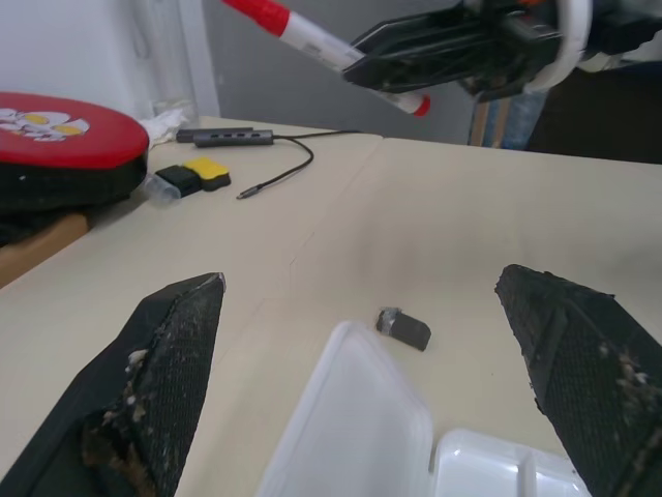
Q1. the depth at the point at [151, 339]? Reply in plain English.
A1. About 6.6 cm from the camera.

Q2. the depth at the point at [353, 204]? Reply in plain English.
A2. About 46.3 cm from the camera.

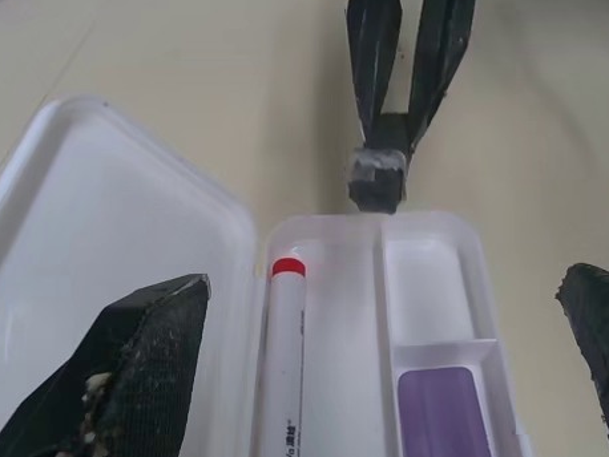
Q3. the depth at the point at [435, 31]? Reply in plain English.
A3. About 15.6 cm from the camera.

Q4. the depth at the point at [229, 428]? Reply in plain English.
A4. About 16.9 cm from the camera.

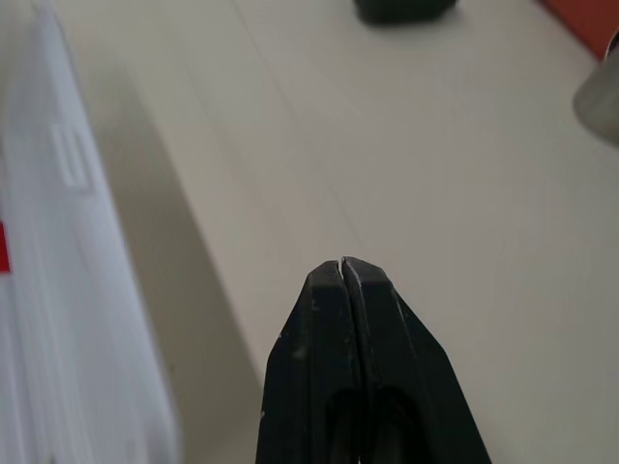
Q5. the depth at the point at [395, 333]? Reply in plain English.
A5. About 6.5 cm from the camera.

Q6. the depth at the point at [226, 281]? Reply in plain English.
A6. About 20.1 cm from the camera.

